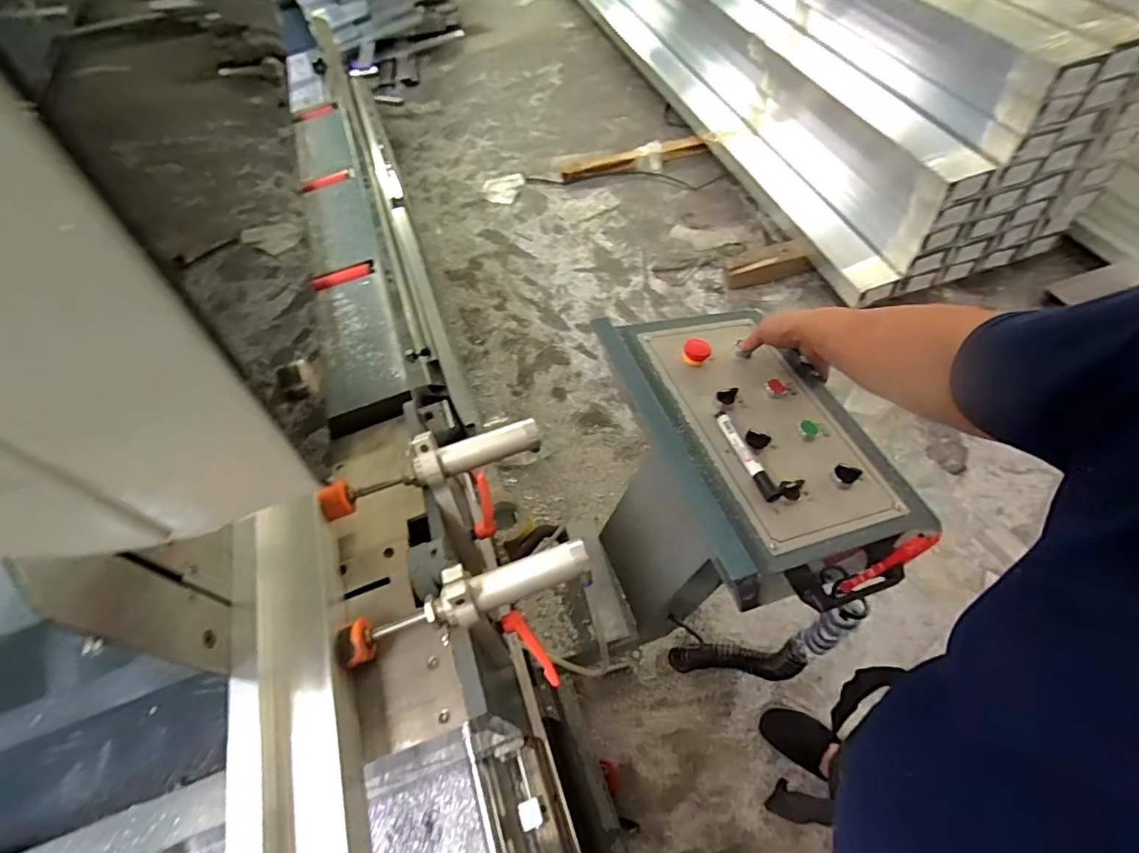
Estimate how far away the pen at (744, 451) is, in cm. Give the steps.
Edges: (718, 412), (776, 500)
Physical span across the line of sight ≈ 12.5 cm
Span in pixels = √((776 - 718)² + (500 - 412)²) = 105 px
Focal length ≈ 530 px
Distance = focal length × physical span / span in pixels = 530 × 12.5 / 105 = 63.1 cm
